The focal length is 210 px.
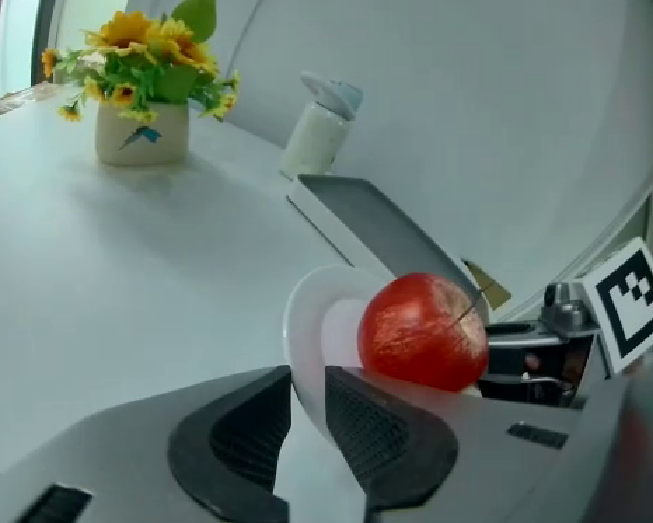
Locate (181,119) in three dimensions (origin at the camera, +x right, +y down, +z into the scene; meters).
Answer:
(-0.163, -0.167, 0.185)

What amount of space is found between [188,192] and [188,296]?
137 millimetres

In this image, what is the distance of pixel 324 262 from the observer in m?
0.247

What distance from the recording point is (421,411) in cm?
6.2

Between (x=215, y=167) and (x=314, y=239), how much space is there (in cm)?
17.8

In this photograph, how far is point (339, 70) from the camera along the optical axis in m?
0.423

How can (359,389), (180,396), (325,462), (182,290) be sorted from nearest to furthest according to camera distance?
(180,396) < (359,389) < (325,462) < (182,290)

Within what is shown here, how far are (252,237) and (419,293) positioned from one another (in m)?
0.167

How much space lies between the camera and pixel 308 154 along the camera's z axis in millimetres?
318

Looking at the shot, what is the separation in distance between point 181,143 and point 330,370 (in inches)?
11.98

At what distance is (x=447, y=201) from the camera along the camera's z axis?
0.670 meters

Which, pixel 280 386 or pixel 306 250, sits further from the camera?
pixel 306 250

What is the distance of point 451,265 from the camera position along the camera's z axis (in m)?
0.425

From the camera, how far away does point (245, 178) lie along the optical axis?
284mm

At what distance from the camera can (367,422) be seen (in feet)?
0.240

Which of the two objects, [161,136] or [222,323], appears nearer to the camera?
[222,323]

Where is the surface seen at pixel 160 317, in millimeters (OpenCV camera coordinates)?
(-110, 38, 114)

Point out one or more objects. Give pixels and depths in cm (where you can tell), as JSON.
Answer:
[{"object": "plate", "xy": [313, 321]}, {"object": "apple", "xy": [419, 333], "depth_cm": 11.3}]
